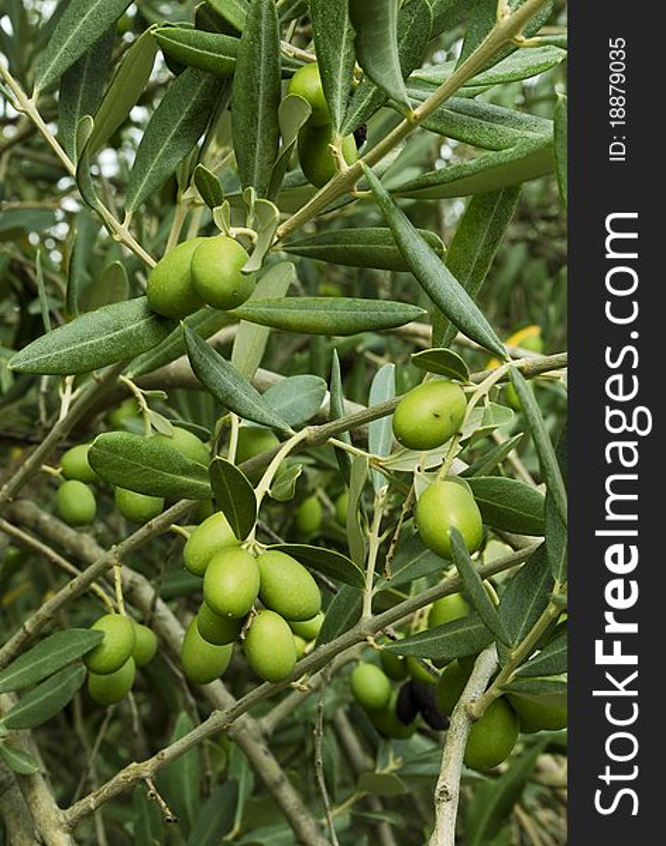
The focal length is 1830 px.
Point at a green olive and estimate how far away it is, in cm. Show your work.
Pixel: (174, 282)
Edges: (167, 316), (184, 241)
Span in the image = √((184 - 167)² + (316 - 241)²) = 77 px
Physical span ≈ 2.1 cm
Distance = focal length × physical span / span in the image = 1830 × 2.1 / 77 = 49.9 cm
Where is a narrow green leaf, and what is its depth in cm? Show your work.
Pixel: (435, 274)
Edges: (364, 167), (503, 358)
Span in the image = √((503 - 364)² + (358 - 167)²) = 236 px
Physical span ≈ 6.4 cm
Distance = focal length × physical span / span in the image = 1830 × 6.4 / 236 = 49.6 cm
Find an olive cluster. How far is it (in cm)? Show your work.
Pixel: (240, 607)
Edges: (209, 516), (278, 680)
Span in the image = √((278 - 209)² + (680 - 516)²) = 178 px
Physical span ≈ 5.0 cm
Distance = focal length × physical span / span in the image = 1830 × 5.0 / 178 = 51.4 cm
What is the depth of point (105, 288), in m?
0.65
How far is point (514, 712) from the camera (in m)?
0.54
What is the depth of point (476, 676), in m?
0.55
